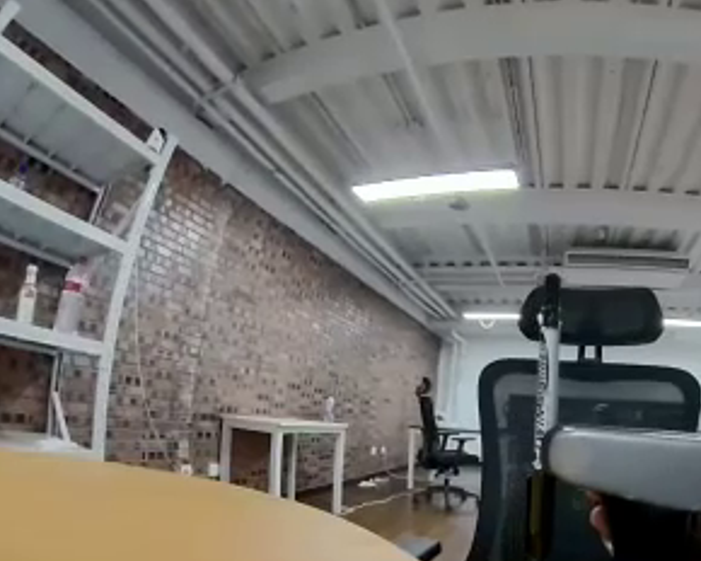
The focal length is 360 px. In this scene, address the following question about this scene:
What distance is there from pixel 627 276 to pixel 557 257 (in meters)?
0.854

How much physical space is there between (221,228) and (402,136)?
141.3 cm

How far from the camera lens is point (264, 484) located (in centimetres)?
261.7

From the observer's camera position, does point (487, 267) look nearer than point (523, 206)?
No

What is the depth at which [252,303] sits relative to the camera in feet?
9.444

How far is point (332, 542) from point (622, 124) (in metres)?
2.808

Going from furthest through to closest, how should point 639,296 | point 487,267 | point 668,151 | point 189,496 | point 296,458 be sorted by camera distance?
1. point 487,267
2. point 296,458
3. point 668,151
4. point 639,296
5. point 189,496

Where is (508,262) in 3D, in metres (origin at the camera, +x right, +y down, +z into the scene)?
(1.831, -0.286, 4.205)

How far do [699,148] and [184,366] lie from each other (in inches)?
145.08

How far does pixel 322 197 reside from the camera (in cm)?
310.5

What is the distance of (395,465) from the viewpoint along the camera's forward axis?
4.095m

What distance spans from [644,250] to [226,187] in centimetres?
374.6

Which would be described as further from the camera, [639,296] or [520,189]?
[520,189]

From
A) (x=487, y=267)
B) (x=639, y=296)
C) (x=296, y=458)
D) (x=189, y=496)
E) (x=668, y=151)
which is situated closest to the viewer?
(x=189, y=496)

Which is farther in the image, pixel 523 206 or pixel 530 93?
pixel 523 206

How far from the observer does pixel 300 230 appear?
10.962 feet

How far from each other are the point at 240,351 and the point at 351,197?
1.523 meters

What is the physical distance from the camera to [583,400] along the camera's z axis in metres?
0.600

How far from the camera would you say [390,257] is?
3.927 m

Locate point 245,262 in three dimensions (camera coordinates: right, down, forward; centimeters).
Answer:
(-74.4, -13.9, 285.5)

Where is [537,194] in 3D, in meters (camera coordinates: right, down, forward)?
(1.479, -0.797, 2.877)

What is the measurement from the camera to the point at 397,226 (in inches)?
138.27

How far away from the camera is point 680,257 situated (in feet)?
9.081
